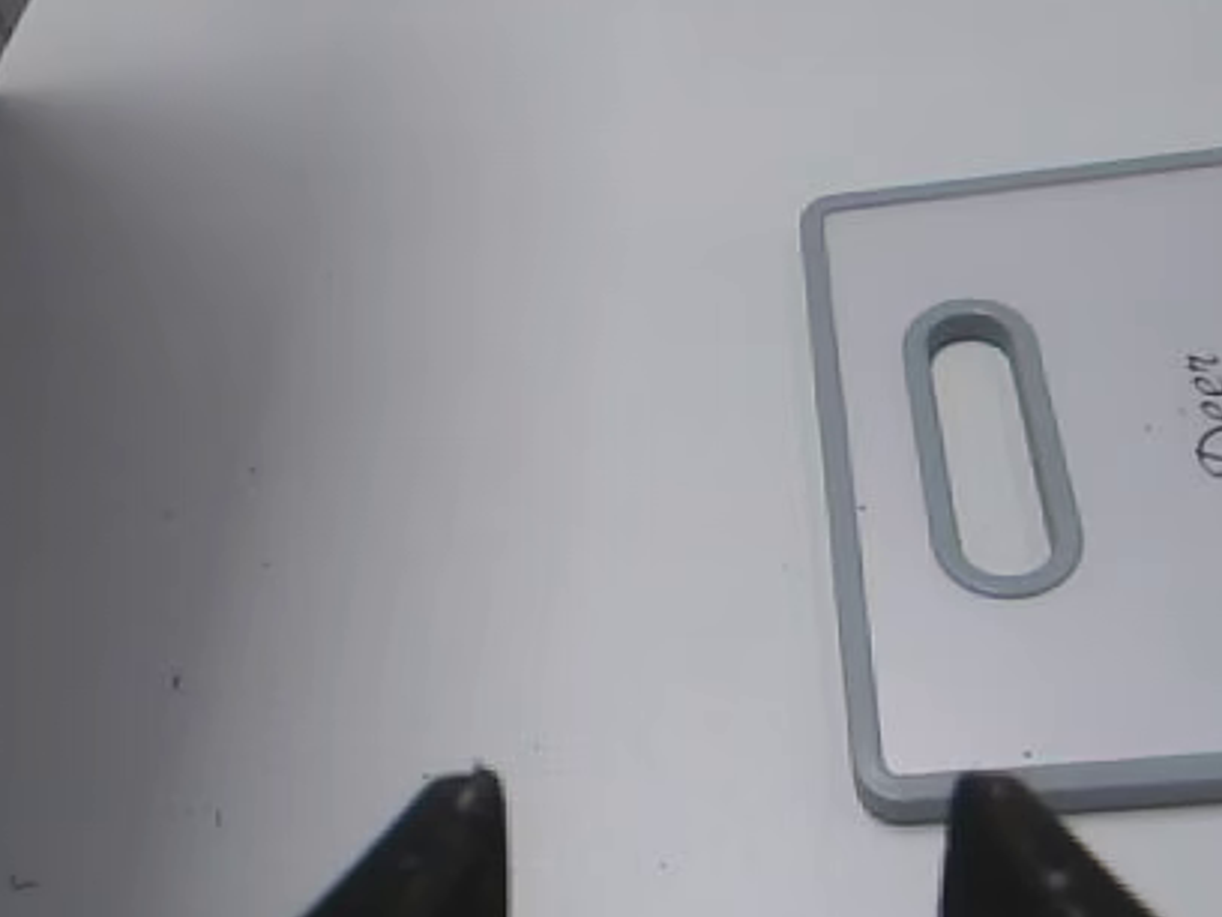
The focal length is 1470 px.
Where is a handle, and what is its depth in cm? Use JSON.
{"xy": [962, 322], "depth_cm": 44.6}
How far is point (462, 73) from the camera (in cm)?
56.6
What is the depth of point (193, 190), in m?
0.541
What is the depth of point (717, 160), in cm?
51.3
